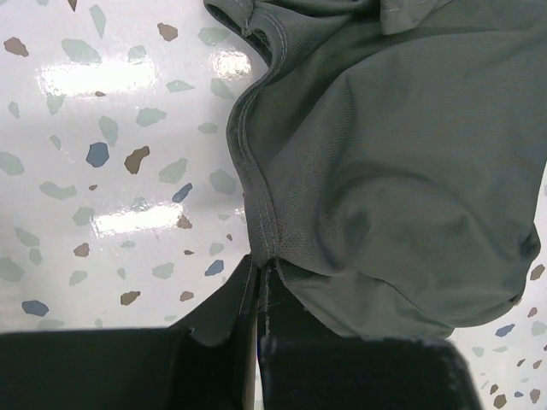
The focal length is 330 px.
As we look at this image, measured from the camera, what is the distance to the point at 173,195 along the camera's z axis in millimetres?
212

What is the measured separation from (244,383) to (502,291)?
256mm

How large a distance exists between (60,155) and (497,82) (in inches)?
10.83

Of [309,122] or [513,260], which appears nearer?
[309,122]

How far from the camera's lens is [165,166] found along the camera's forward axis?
0.206m

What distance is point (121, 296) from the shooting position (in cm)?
22.7

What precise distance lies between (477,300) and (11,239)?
322mm

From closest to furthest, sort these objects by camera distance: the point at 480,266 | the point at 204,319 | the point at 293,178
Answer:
1. the point at 204,319
2. the point at 293,178
3. the point at 480,266

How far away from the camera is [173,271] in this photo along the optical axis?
0.747 feet

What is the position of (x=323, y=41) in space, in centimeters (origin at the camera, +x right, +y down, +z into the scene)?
(2.5, -9.2, 18.3)

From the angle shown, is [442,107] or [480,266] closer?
[442,107]

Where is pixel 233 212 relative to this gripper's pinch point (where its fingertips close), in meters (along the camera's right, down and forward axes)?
(-0.022, -0.021, 0.074)

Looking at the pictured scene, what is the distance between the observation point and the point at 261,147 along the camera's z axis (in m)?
0.196

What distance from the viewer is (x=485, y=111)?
0.711 feet

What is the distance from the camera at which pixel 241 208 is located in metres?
0.222

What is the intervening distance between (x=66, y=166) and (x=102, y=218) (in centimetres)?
3.7

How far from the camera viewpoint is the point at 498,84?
213 millimetres

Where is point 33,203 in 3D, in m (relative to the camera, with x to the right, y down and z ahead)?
(-0.148, -0.002, 0.199)

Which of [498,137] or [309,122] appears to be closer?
[309,122]

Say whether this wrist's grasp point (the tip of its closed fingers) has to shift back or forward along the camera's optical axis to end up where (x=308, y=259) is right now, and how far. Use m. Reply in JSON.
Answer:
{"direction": "forward", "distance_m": 0.054}

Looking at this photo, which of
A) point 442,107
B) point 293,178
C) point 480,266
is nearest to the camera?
point 293,178

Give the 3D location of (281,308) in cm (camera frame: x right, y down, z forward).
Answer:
(0.1, 2.6, 8.7)

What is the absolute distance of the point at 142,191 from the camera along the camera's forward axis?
208 millimetres

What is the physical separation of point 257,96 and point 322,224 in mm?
84

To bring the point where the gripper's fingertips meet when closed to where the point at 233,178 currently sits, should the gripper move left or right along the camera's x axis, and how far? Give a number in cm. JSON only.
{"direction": "left", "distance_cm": 2.1}

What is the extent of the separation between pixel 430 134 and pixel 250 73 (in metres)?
0.119

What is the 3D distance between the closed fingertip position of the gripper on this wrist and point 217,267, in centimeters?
9.3
